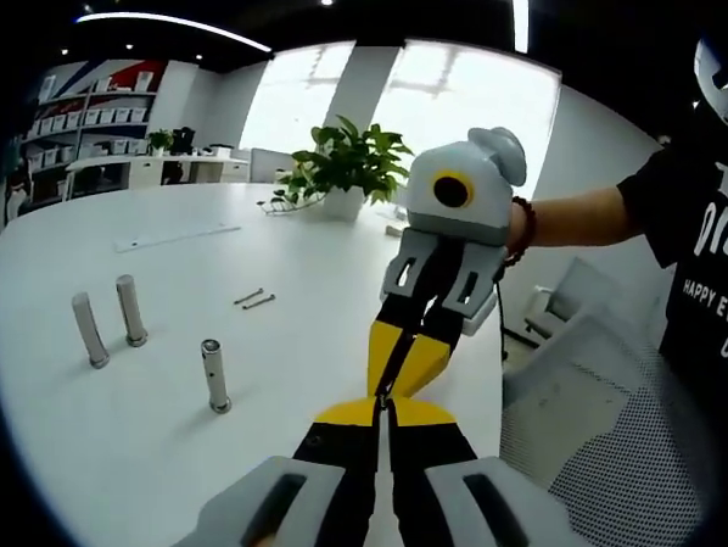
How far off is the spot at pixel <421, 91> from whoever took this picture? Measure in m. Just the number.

2.18

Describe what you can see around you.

A white table holds metal cylinders standing upright, two thin metal pins lying down and a potted plant. A person in a dark T-shirt holds a grey and black gripper with yellow tips, which meets the tips of your own gripper. Behind are bright windows, shelves and another desk, with a mesh-backed chair on the right.

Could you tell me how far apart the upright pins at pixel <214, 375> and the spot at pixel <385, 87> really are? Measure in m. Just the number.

3.05

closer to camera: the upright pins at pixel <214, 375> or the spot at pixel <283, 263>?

upright pins at pixel <214, 375>

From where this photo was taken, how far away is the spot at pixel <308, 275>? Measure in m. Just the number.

0.41

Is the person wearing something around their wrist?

Yes, a dark beaded bracelet.

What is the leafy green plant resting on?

The potted plant is on the white table.

